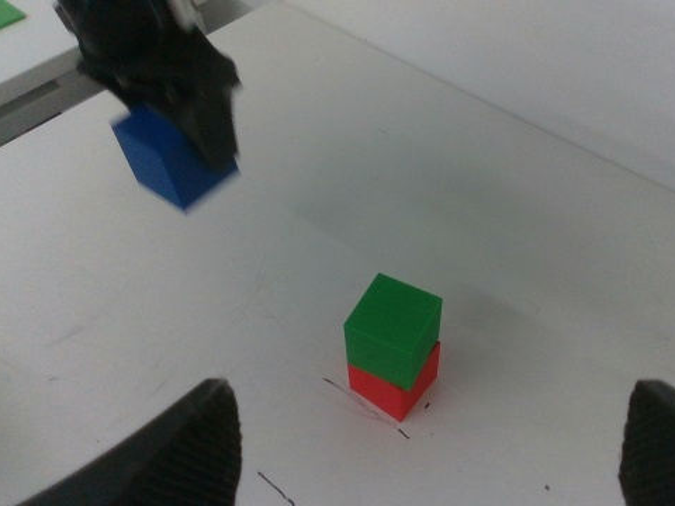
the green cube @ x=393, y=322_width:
0.059 m
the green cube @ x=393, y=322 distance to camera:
0.416 m
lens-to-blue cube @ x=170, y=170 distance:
0.381 m
